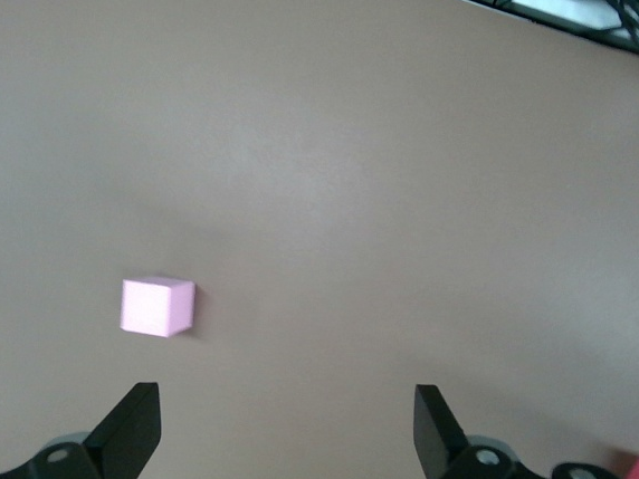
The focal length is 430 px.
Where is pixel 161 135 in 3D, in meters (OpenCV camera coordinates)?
(-0.211, -0.138, 0.574)

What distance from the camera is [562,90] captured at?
18.87 inches

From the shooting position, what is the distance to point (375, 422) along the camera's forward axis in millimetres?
517

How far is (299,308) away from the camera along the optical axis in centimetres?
53.6

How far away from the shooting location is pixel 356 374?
522 millimetres

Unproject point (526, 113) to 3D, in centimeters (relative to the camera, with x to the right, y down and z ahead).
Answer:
(23.2, -14.1, 48.6)

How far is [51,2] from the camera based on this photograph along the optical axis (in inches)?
23.98

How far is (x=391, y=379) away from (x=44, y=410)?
1.636 feet

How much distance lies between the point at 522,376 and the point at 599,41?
37.7 centimetres

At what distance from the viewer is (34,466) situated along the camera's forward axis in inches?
3.89

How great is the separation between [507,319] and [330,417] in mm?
240

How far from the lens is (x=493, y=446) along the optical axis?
0.107m

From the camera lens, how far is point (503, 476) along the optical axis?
97mm

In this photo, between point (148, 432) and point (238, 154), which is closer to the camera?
point (148, 432)

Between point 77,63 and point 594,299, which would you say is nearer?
point 594,299

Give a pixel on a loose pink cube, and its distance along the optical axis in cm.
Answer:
[155,305], 50.8 cm

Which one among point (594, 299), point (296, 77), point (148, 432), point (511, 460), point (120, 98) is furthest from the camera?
point (120, 98)

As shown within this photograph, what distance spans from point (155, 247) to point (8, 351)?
0.287 m
